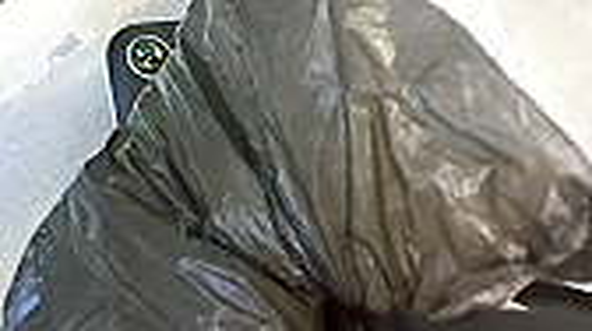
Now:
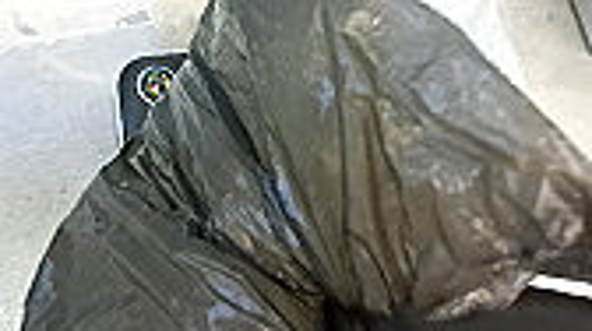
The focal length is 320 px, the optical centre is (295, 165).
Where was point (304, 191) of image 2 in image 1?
moved
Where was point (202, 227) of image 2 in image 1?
moved
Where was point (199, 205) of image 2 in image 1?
moved
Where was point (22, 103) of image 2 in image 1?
[1, 174]
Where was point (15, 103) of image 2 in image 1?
out of view
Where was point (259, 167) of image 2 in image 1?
moved
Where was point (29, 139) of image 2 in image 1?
[26, 205]
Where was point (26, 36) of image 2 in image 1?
out of view
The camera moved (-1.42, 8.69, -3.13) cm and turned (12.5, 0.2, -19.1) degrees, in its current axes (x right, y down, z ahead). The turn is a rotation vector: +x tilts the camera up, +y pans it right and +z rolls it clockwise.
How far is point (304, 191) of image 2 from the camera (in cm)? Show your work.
In image 1: it moved, so can't triangulate
Depth by eye ≈ 12.7 cm
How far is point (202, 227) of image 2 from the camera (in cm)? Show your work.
In image 1: it moved, so can't triangulate
Depth by eye ≈ 14.1 cm
